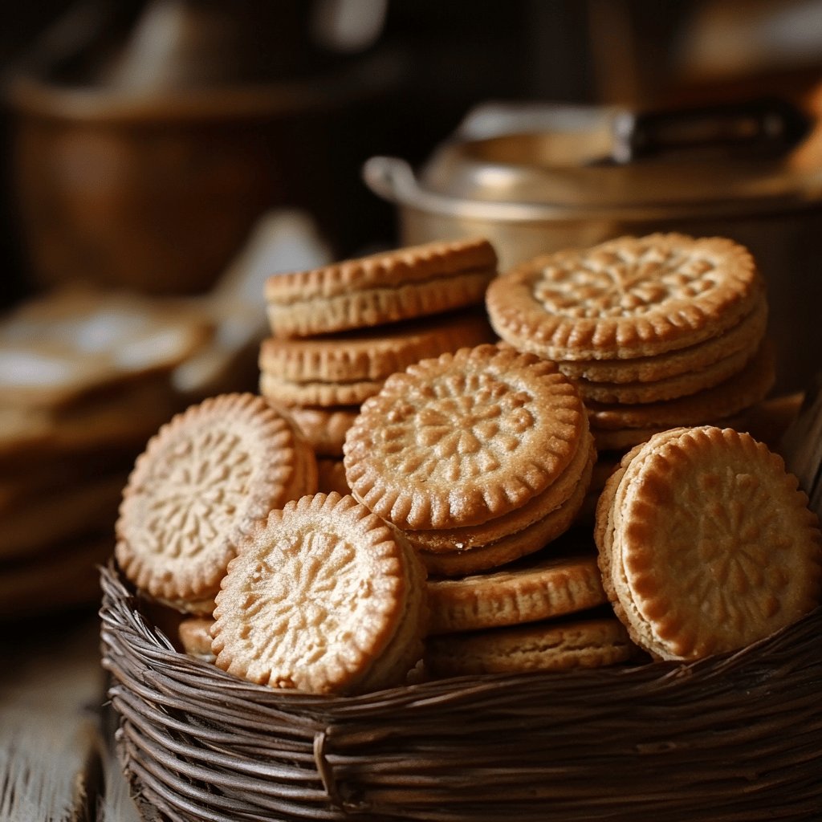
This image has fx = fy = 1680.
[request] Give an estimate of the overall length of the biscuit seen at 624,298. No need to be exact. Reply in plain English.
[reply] 0.07 m.
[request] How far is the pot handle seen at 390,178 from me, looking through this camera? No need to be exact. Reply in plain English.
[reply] 0.63 m from the camera.
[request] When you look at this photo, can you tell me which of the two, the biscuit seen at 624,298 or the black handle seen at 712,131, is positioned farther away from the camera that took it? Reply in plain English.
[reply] The black handle.
